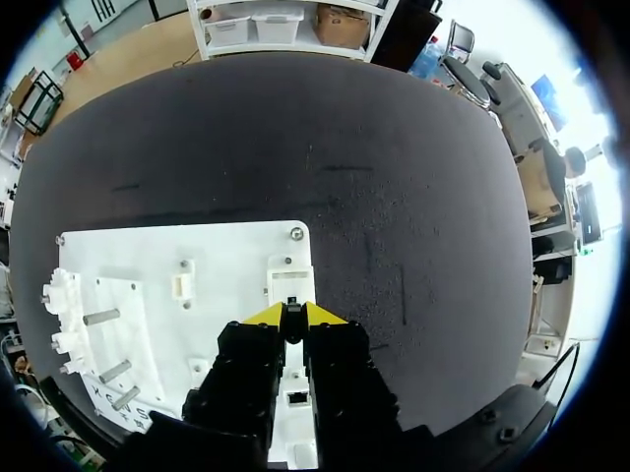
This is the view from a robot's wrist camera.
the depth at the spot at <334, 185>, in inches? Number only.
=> 6.7
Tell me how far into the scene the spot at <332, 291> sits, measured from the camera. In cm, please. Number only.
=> 15.6
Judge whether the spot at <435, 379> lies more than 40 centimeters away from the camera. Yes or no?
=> No
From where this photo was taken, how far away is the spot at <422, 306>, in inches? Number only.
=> 6.5
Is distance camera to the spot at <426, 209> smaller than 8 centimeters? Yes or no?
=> No
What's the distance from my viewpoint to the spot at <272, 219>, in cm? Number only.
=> 15.9
